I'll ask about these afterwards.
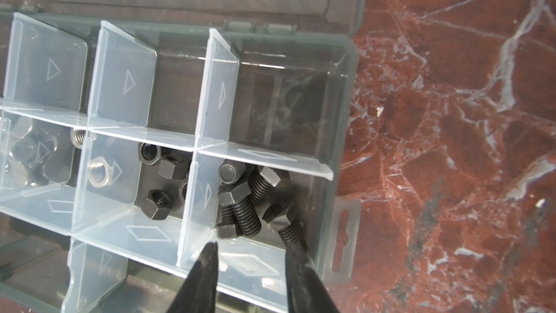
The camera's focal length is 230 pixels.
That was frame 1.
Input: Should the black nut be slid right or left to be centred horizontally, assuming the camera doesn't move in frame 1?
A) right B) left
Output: A
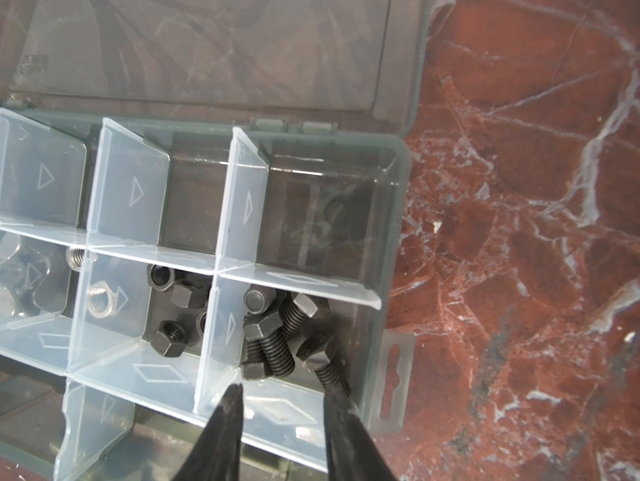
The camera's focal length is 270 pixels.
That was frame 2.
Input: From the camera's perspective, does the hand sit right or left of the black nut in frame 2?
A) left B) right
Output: B
